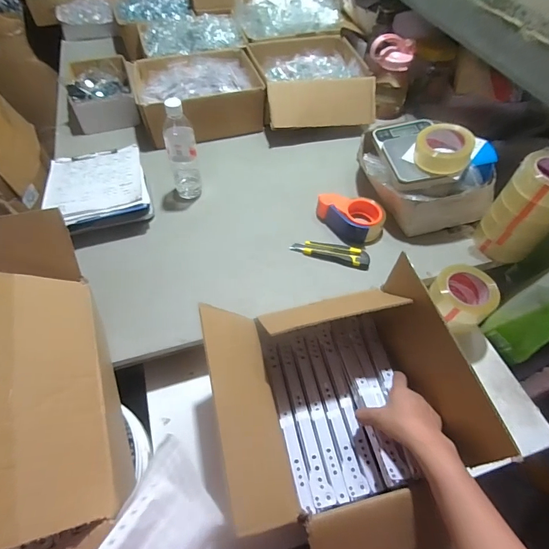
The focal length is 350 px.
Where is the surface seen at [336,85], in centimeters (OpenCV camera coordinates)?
(16.4, -49.7, 92.8)

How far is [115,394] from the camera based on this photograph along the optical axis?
549 millimetres

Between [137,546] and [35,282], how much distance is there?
0.347 meters

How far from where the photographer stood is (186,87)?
38.75 inches

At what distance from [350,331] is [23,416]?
0.529m

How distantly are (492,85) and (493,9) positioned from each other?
1.299 ft

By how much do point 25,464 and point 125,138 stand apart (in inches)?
34.50

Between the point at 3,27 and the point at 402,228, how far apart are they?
1.740m

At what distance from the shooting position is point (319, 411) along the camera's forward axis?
614 mm

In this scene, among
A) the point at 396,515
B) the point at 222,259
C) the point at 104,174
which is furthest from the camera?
the point at 104,174

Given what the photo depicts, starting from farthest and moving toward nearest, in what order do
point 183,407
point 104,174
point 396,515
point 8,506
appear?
point 104,174 > point 183,407 > point 396,515 > point 8,506

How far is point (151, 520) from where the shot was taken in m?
0.303

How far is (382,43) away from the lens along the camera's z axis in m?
0.947

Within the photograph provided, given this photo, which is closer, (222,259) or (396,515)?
(396,515)

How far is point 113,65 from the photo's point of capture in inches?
41.84

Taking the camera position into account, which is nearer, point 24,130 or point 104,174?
point 104,174

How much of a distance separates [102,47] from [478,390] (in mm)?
1545

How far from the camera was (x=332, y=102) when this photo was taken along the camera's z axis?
949mm

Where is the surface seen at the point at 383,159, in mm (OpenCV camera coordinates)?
(252, -267, 825)

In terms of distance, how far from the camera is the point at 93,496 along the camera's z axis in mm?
379

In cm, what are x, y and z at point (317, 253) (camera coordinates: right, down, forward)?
(9.1, -4.6, 75.6)

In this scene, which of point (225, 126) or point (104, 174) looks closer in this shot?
point (104, 174)

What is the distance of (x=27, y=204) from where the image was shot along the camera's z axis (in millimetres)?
910
